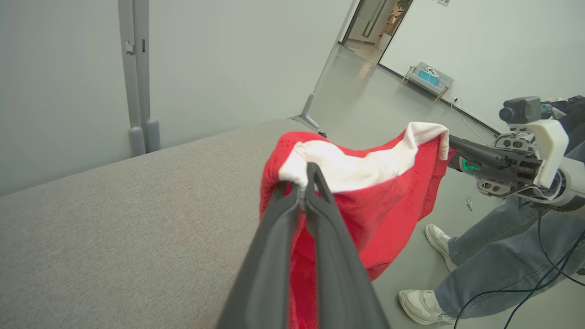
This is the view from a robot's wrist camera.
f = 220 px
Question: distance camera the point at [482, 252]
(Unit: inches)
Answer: 26.0 inches

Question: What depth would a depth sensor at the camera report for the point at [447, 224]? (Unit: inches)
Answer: 46.4 inches

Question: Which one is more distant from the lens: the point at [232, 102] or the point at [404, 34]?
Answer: the point at [404, 34]

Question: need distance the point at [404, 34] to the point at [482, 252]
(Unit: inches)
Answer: 126.9 inches

